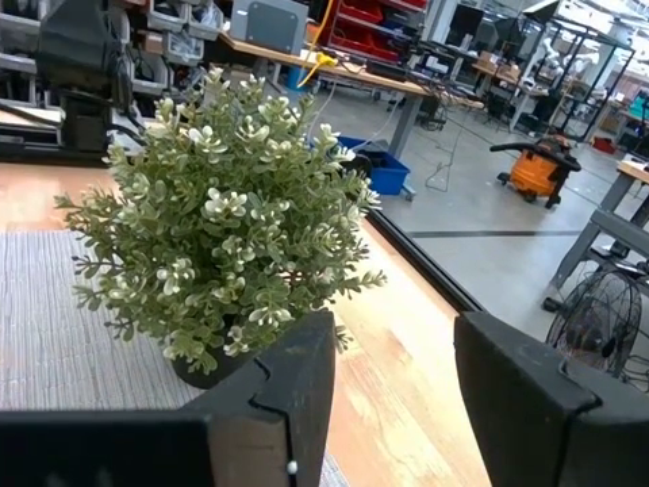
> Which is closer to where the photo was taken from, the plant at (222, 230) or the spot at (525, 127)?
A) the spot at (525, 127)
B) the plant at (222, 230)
B
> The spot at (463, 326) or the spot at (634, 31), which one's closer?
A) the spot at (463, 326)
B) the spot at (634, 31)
A
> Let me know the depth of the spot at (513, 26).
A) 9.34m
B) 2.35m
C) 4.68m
C
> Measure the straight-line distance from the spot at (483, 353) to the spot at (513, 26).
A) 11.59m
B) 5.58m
B
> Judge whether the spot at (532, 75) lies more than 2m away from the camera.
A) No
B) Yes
B
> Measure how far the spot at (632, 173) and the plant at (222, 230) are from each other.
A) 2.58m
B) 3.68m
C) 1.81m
A
